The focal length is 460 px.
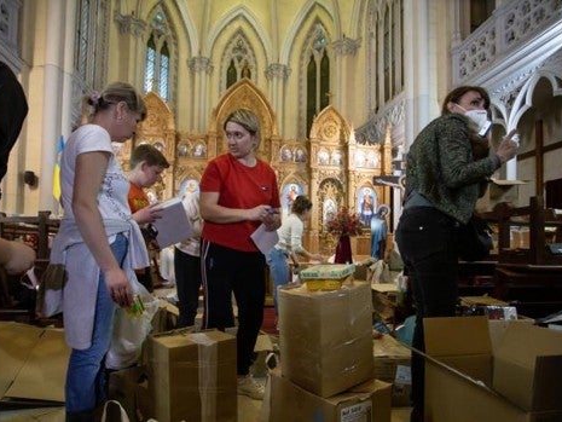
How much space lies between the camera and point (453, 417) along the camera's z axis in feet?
4.98

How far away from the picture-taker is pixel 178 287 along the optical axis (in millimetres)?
3228

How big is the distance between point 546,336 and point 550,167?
6.88 metres

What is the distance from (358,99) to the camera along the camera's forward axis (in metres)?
14.5

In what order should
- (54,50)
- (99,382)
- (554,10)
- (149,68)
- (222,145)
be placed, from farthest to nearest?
(149,68), (222,145), (54,50), (554,10), (99,382)

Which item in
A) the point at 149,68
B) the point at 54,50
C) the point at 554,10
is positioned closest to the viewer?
the point at 554,10

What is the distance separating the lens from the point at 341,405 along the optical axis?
58.7 inches

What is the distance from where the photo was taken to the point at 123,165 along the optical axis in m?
9.93

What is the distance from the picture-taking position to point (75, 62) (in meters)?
9.34

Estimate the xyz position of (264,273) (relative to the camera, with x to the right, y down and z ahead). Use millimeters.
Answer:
(-87, 322, 2365)

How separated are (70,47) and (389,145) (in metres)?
7.11

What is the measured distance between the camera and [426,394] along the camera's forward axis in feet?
5.45

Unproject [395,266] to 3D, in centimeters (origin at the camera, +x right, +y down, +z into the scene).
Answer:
(157, 76, 633)

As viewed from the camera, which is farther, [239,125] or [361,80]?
[361,80]

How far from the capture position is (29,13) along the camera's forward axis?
25.6 feet

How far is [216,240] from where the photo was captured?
87.4 inches

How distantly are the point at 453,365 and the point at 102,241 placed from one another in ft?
4.05

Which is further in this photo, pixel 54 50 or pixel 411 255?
pixel 54 50

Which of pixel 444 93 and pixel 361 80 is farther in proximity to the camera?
pixel 361 80

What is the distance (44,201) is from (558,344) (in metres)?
7.57

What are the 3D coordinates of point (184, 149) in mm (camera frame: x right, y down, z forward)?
(-2330, -1486, 11128)

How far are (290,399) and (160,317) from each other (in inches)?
56.8

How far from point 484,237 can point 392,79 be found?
1079cm
